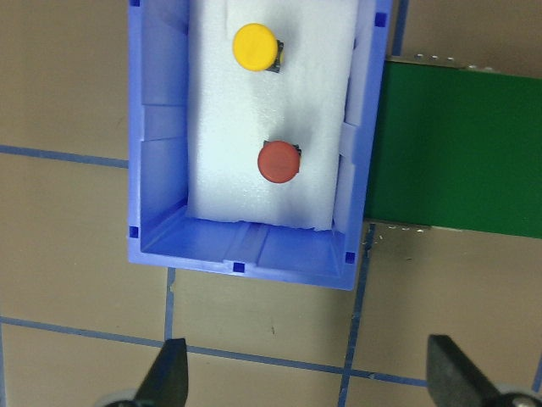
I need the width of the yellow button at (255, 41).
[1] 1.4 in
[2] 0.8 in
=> 1
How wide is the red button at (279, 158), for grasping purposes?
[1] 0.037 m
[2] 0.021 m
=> 1
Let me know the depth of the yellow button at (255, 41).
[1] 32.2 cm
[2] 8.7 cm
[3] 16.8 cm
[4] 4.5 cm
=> 1
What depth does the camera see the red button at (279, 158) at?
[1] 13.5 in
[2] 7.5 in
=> 1
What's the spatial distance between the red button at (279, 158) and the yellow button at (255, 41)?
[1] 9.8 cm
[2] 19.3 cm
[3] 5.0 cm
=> 1
